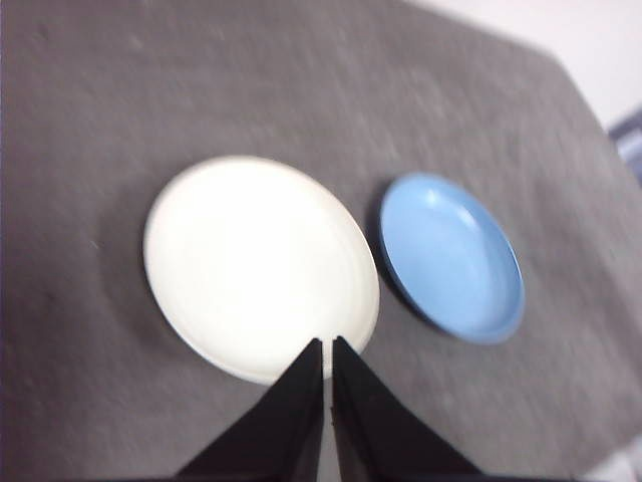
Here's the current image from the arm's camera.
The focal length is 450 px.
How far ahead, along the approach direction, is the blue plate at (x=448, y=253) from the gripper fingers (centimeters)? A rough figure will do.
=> To be level with the blue plate at (x=448, y=253), the gripper must still advance 38 centimeters.
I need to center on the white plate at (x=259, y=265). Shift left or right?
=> To line up with the white plate at (x=259, y=265), the gripper must shift left.
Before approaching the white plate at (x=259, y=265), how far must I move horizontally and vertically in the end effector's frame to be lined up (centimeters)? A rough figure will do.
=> The sideways and vertical offset from the gripper's axis to the white plate at (x=259, y=265) is 6 centimeters to the left and 8 centimeters down.
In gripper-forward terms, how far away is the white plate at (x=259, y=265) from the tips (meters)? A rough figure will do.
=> The white plate at (x=259, y=265) lies ahead of the gripper tips, along the gripper axis, by 0.25 meters.
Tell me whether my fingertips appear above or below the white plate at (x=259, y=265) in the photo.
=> The fingertips appear below the white plate at (x=259, y=265) in the photo.
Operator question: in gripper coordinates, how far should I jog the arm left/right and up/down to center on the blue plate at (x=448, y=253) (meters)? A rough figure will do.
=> To center the blue plate at (x=448, y=253) on the tool axis, the gripper moves 0.14 meters to the right and 0.13 meters down.
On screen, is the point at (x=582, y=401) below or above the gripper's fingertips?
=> The point at (x=582, y=401) appears below the gripper's fingertips in the photo.
